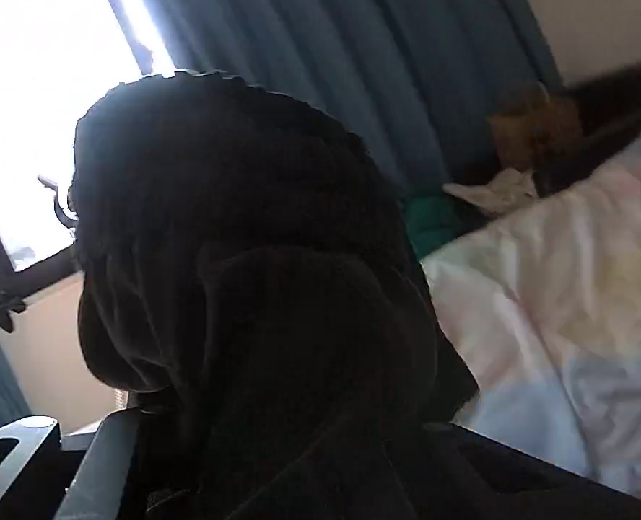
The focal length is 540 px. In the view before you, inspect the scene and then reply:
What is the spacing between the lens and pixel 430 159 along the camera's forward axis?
1.822m

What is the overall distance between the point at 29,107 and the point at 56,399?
116.1cm

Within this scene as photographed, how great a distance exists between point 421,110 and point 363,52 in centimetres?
28.8

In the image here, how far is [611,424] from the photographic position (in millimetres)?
369

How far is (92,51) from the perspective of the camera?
1862 mm

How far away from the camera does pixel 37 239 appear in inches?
73.49

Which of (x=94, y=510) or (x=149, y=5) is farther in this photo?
(x=149, y=5)

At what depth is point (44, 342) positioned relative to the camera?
174.7 cm

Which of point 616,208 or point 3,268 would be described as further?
point 3,268

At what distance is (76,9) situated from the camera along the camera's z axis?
1.829 m

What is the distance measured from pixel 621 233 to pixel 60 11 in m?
2.095

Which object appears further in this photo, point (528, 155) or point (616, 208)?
point (528, 155)

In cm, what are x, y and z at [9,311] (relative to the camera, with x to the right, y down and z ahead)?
(-114.9, 19.6, 173.5)

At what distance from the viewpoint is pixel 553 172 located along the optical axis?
1240 millimetres

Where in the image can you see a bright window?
(22, 73)

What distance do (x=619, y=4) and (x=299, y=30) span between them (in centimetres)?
111.5

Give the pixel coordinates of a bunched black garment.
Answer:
(253, 247)

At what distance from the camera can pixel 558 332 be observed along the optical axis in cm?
56.6

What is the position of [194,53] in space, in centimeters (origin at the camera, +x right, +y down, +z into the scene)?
(-40.2, -68.8, 164.1)
